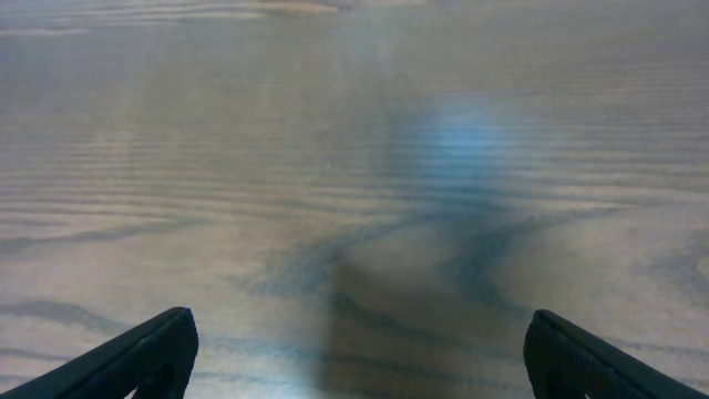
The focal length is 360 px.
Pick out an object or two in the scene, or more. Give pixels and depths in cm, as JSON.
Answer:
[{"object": "soft bluish-white glare", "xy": [471, 137], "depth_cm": 22.6}]

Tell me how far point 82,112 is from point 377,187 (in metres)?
0.235

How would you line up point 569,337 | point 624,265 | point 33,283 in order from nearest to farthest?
point 569,337 < point 624,265 < point 33,283

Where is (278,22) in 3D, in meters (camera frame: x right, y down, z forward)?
(-0.063, -0.143, 0.288)

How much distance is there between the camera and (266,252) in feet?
0.688

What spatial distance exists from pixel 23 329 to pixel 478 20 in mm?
357

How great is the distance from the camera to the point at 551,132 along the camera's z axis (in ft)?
0.730

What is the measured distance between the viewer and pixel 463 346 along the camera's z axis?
0.179 metres

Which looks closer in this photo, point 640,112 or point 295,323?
point 295,323

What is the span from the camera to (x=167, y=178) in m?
0.238

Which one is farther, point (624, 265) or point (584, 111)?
point (584, 111)

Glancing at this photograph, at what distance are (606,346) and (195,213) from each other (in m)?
0.217

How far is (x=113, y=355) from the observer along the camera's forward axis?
6.7cm

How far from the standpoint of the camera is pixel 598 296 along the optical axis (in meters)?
0.182

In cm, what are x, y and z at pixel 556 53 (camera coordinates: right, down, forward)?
(13.8, -10.1, 24.7)

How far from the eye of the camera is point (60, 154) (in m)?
0.256

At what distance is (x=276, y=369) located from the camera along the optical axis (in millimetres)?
184

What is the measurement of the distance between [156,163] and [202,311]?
0.110 meters
